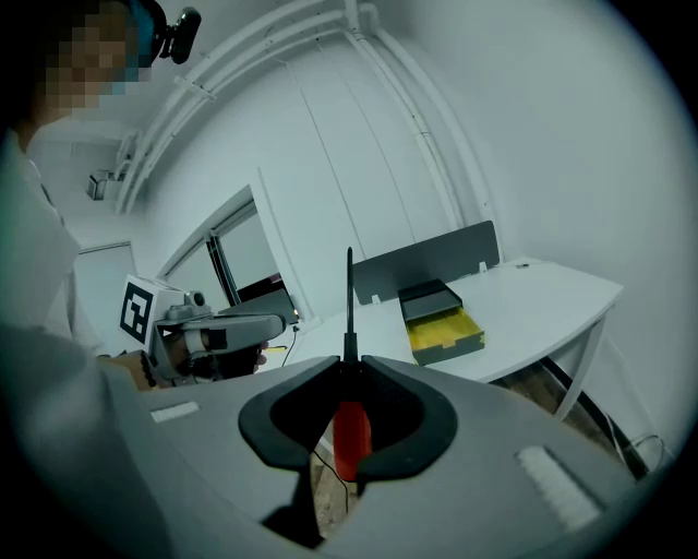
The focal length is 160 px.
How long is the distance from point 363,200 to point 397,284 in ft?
1.672

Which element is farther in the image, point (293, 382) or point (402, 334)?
point (402, 334)

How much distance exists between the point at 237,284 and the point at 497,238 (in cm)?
203.2

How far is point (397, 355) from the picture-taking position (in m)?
0.456

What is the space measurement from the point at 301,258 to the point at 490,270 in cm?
110.7

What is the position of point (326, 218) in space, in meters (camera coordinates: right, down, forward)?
(-0.145, -0.344, 0.951)

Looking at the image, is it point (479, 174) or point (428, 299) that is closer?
point (428, 299)

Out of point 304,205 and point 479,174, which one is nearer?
point 479,174

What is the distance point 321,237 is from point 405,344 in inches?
29.78

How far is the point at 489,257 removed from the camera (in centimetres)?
71.3

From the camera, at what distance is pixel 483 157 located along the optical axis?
636mm

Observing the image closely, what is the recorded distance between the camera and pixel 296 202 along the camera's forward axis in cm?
95.9

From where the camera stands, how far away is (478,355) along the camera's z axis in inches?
13.14

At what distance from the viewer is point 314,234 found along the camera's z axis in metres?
0.983

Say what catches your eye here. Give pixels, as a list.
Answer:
- red handle [351,438]

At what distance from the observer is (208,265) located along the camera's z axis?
1368 mm

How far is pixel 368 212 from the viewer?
904 mm

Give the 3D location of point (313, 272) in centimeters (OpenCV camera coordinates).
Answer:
(-23.8, -2.5, 103.7)
